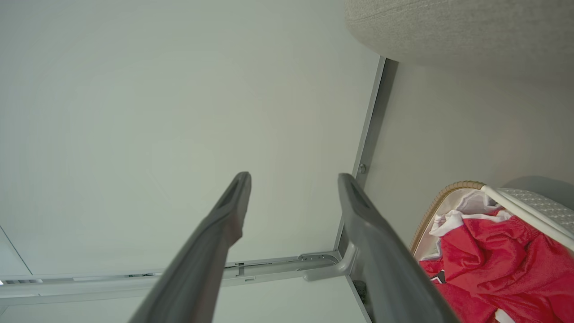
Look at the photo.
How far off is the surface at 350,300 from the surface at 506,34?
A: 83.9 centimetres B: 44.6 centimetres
A: 83.9 centimetres
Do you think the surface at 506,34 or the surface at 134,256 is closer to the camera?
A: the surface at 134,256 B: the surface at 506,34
B: the surface at 506,34
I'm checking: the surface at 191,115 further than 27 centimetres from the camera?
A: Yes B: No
A: Yes
